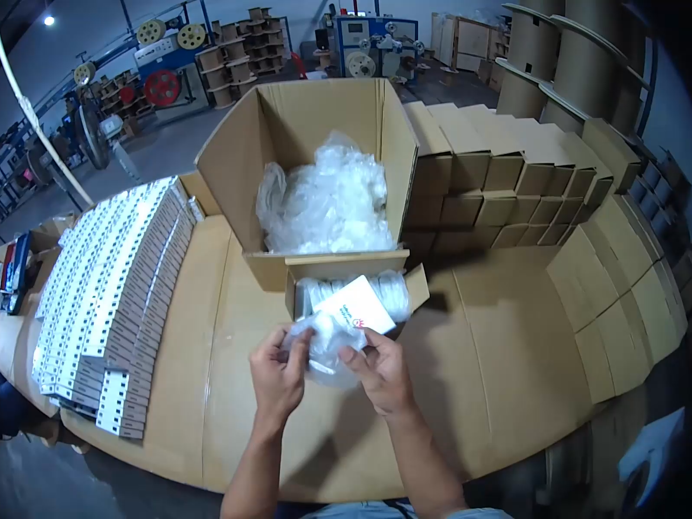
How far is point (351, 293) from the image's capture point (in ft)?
1.208

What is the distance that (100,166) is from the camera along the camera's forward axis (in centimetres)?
100.2

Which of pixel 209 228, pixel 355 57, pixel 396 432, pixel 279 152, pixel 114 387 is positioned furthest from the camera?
pixel 355 57

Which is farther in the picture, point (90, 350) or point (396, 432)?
point (90, 350)

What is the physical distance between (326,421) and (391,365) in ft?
0.817

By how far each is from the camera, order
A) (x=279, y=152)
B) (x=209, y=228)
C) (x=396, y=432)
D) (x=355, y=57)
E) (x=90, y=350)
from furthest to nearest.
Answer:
(x=355, y=57)
(x=209, y=228)
(x=279, y=152)
(x=90, y=350)
(x=396, y=432)

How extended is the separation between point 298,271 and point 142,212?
0.482 metres

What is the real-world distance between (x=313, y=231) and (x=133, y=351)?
0.502m

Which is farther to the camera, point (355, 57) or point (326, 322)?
point (355, 57)

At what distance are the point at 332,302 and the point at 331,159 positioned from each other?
396mm

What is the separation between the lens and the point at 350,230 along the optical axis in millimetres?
605

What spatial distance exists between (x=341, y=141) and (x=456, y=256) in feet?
1.374

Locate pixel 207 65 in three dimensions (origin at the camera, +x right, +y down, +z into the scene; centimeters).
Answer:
(-219.3, -331.1, 313.3)

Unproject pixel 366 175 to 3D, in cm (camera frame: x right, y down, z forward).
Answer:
(5.1, -19.8, 60.8)

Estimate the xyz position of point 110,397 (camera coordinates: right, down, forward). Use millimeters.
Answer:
(-510, 314, 354)

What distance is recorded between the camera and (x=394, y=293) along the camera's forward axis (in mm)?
505

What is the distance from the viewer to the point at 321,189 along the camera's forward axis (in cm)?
60.8

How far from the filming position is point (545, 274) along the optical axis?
619 millimetres

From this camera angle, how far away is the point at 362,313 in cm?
36.0

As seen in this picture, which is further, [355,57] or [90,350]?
[355,57]

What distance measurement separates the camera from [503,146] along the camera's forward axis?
0.460 meters

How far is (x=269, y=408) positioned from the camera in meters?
0.268

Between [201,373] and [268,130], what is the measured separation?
1.966 feet
